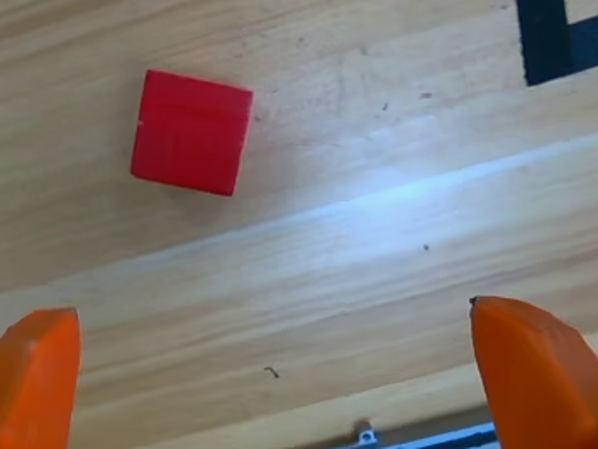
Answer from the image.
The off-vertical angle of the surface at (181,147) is 89°.
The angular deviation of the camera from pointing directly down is 12°.
